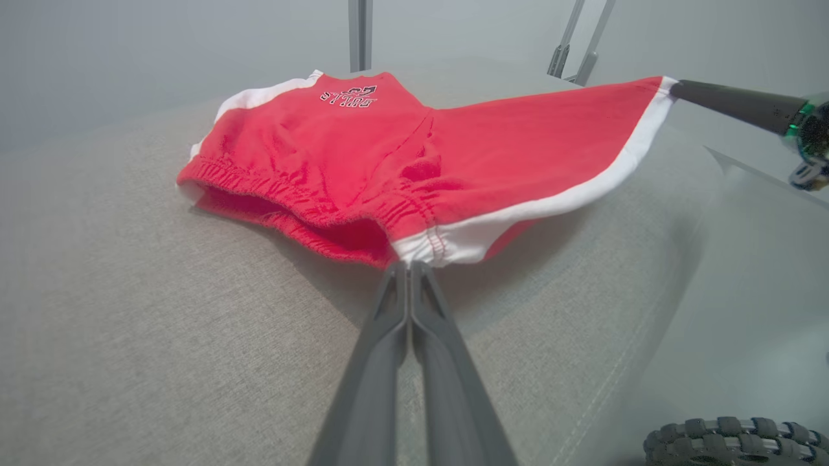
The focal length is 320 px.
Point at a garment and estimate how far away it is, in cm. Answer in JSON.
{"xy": [362, 161], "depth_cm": 24.3}
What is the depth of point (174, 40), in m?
0.494
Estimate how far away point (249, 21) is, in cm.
55.0
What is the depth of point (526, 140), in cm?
25.2
